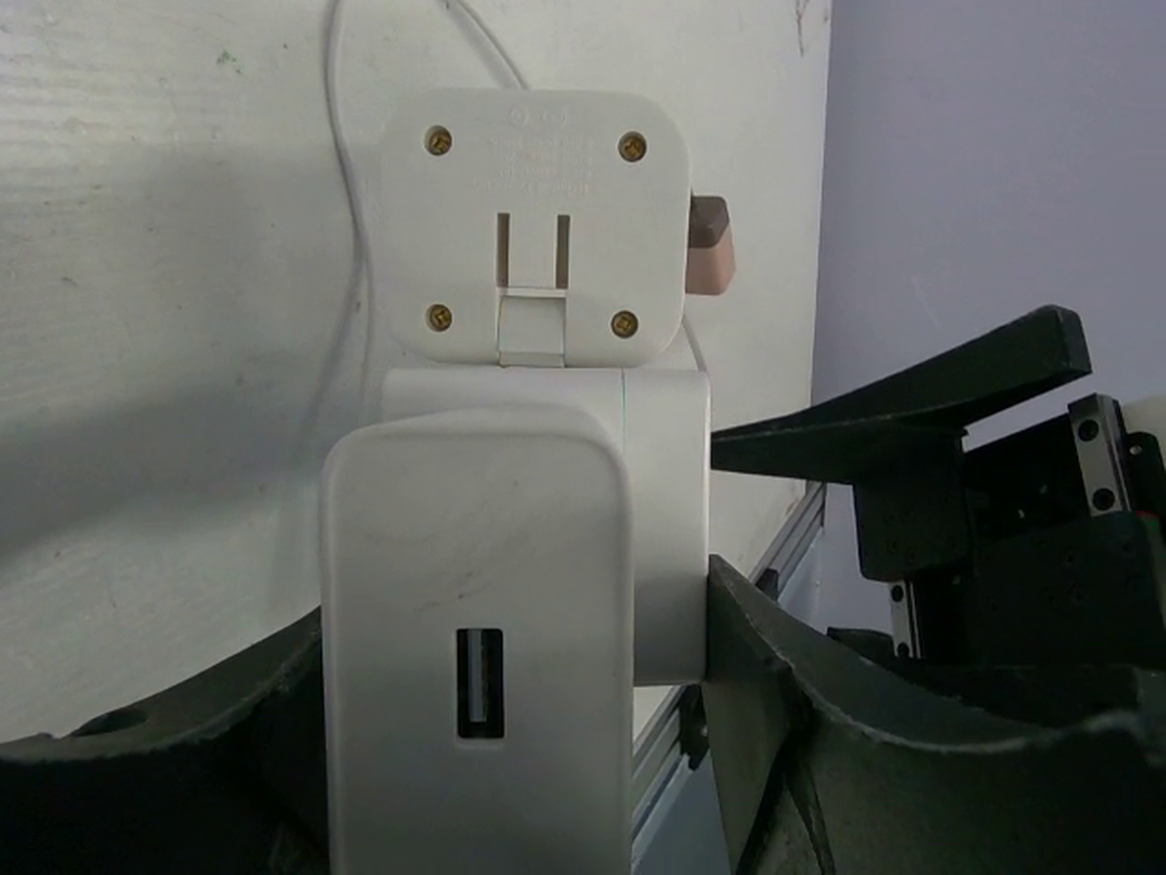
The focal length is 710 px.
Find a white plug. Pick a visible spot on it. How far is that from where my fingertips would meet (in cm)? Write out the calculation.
Where the fingertips would meet: pixel (555, 561), depth ~ 14.8 cm
White plug: pixel (532, 226), depth ~ 13.9 cm
Forward = object depth - fingertip depth = 13.9 - 14.8 = -0.9 cm
Right of the fingertips ~ -0.4 cm
Down from the fingertips ~ -6.7 cm
Distance = sqrt(forward**2 + right**2 + down**2) = sqrt((-0.9)**2 + (-0.4)**2 + (-6.7)**2) = 6.8 cm
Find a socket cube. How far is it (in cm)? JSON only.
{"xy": [512, 549], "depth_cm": 8.4}
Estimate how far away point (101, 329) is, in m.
0.15
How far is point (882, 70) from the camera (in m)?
0.64
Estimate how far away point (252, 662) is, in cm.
9.0
